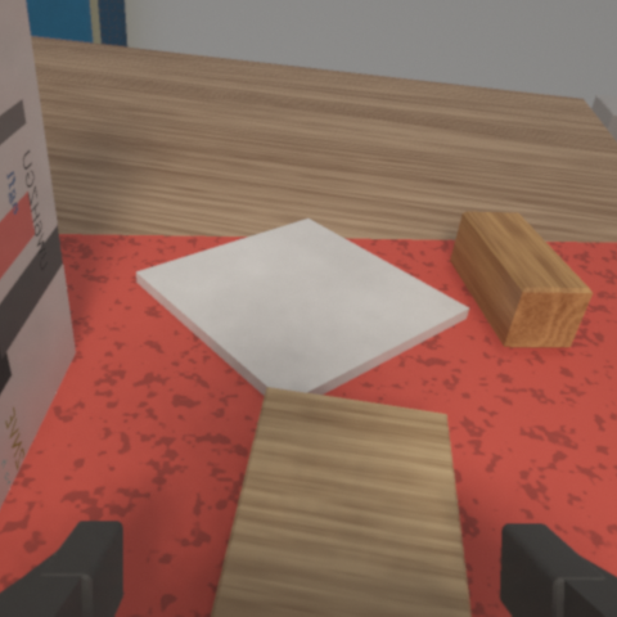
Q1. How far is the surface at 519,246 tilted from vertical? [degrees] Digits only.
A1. 90

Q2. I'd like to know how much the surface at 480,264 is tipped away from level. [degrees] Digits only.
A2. 90

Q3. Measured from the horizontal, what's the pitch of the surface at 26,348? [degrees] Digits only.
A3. 90

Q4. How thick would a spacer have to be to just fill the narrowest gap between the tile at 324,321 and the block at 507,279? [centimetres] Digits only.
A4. 0.8

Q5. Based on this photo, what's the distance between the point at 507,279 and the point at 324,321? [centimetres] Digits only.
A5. 7.9

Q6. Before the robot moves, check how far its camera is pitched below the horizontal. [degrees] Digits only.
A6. 33

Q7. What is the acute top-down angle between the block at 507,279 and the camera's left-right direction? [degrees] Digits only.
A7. 83

